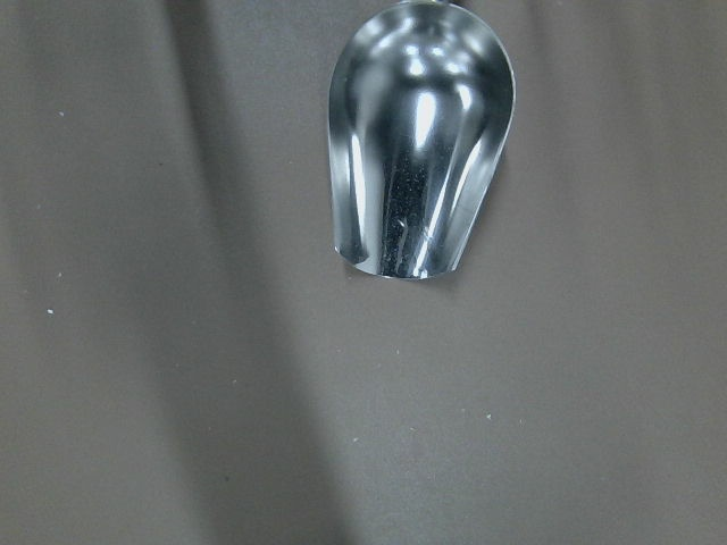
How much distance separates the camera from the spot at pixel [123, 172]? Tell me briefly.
Somewhere near 31 cm.
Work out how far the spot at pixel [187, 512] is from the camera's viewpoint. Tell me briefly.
Approximately 32 cm.
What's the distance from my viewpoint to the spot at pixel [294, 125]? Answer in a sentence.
That's 31 cm.
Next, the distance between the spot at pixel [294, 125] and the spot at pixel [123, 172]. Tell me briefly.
11 cm
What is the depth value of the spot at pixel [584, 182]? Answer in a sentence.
The depth is 31 cm.
